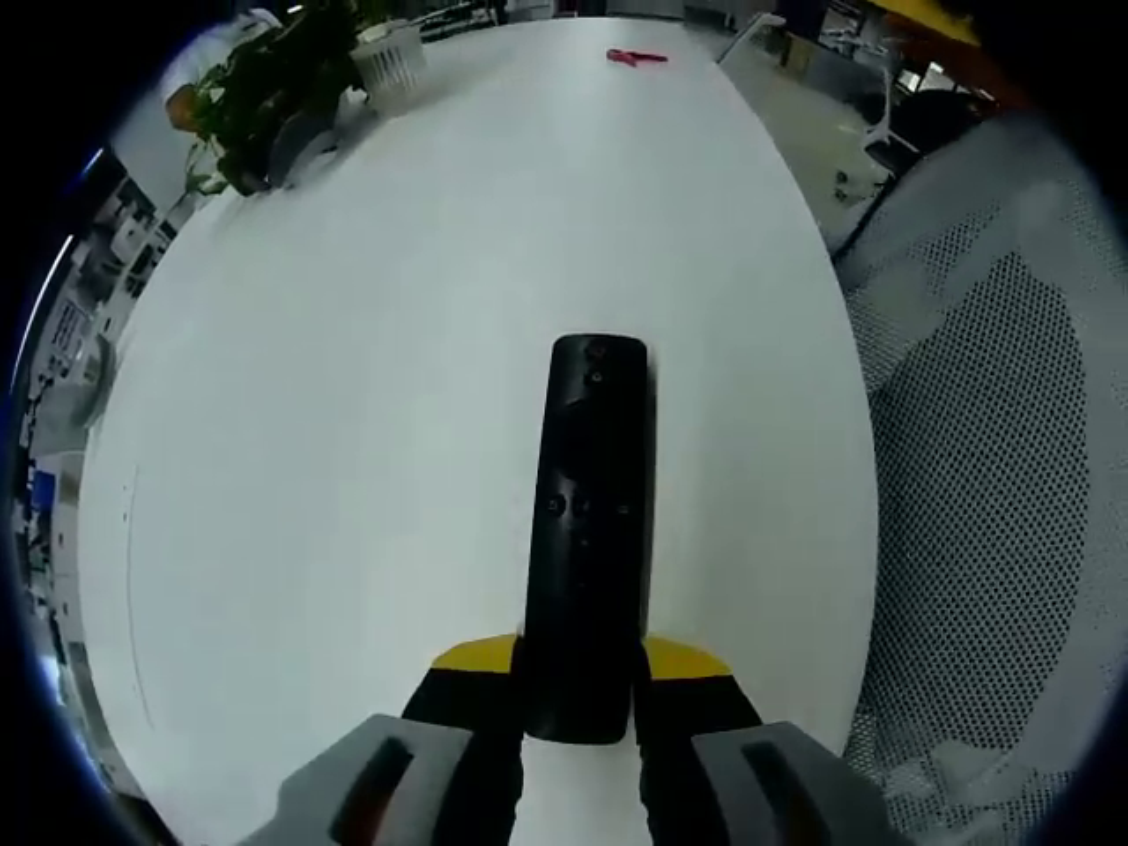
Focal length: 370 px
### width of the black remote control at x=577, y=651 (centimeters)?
The black remote control at x=577, y=651: about 3.5 cm.

